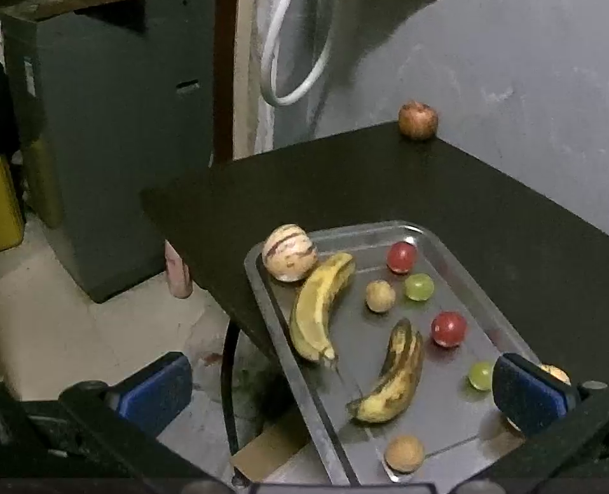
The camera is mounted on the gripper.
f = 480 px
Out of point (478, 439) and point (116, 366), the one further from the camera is point (116, 366).
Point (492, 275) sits 47.5 cm from the camera.
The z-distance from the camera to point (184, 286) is 142.9 cm.
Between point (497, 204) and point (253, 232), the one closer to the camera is point (253, 232).
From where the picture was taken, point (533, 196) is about 62.0 cm away.
